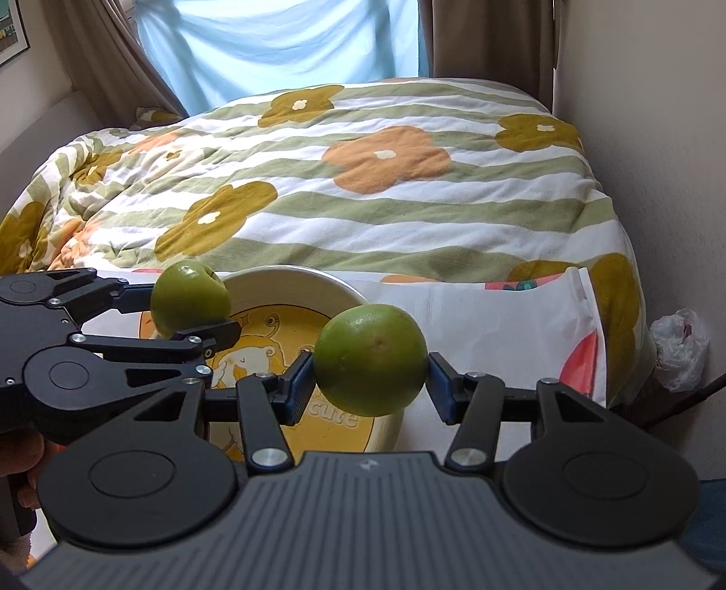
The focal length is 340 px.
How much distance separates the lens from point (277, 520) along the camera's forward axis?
0.134 ft

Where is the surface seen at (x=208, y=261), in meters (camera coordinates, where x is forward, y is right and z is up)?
(0.566, -0.287, 0.036)

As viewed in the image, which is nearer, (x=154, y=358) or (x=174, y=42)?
(x=154, y=358)

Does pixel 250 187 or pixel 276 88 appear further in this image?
pixel 276 88

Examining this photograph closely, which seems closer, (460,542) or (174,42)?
(460,542)

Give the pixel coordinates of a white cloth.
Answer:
(490, 318)

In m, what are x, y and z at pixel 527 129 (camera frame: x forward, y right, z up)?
(0.724, 0.403, 0.383)

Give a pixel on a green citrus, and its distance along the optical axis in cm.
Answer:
(370,361), 11.7 cm

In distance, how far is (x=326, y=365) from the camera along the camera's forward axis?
4.84 inches

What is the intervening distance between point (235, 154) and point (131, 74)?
1.047 meters

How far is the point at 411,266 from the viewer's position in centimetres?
50.6

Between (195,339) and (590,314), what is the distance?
0.243 meters

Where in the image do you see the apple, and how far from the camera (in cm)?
(189,297), 17.9 cm

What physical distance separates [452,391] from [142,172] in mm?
1188

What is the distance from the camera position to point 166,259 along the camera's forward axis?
24.45 inches

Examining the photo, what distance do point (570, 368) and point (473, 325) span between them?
0.078 metres

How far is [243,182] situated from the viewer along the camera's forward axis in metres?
0.730

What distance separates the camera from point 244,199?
2.246 ft

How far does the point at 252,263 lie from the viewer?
1.834ft

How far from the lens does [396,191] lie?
2.098 ft
